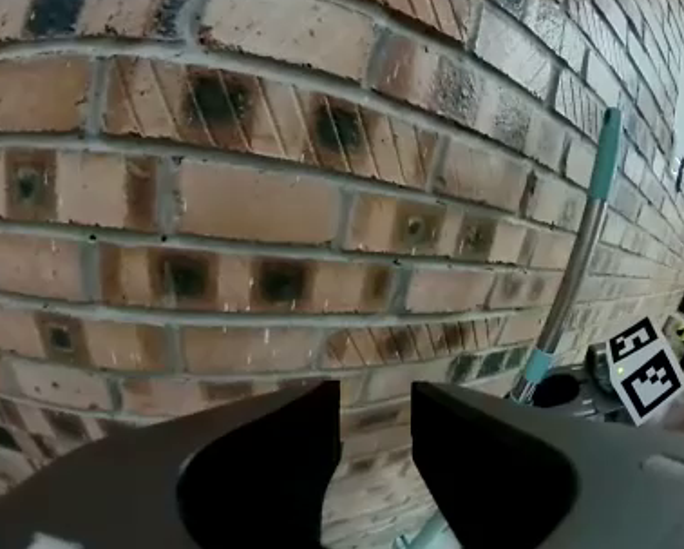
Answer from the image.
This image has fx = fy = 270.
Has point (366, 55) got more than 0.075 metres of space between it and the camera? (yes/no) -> Yes
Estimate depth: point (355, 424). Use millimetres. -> About 320 millimetres
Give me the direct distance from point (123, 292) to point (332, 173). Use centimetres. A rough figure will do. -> About 18 centimetres
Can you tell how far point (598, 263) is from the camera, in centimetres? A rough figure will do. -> About 37 centimetres
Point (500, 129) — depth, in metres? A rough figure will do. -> About 0.21 metres
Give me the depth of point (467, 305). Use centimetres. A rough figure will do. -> About 29 centimetres
